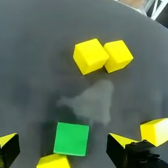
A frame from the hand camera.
How far is the small green cube seen at (70,139) from where the picture was taken?
(A) 14.2 centimetres
(B) 9.9 centimetres
Answer: (B) 9.9 centimetres
Depth to point (90,8), please.
(A) 10.6 centimetres
(B) 20.5 centimetres
Answer: (B) 20.5 centimetres
Along the viewing direction, how far away is point (150,95)?
(A) 30.4 centimetres
(B) 104.1 centimetres
(C) 56.2 centimetres
(D) 16.4 centimetres
Answer: (D) 16.4 centimetres
From this vantage point, how far off is point (5,22)?
(A) 16.3 centimetres
(B) 30.2 centimetres
Answer: (A) 16.3 centimetres
Which object lies further away from the lens, point (142,65) or point (110,61)?
(A) point (142,65)
(B) point (110,61)
Answer: (A) point (142,65)
Check whether point (126,28) lies at a greater depth than point (125,61).
(A) Yes
(B) No
Answer: (A) Yes
I'd like to know the distance between the small green cube seen at (70,139) and point (90,8).
(A) 12.0 centimetres
(B) 6.4 centimetres
(C) 22.3 centimetres
Answer: (C) 22.3 centimetres
what is distance between point (150,95) and point (5,22)
(A) 17.9 centimetres
(B) 39.5 centimetres
(C) 58.7 centimetres
(D) 26.6 centimetres
Answer: (D) 26.6 centimetres
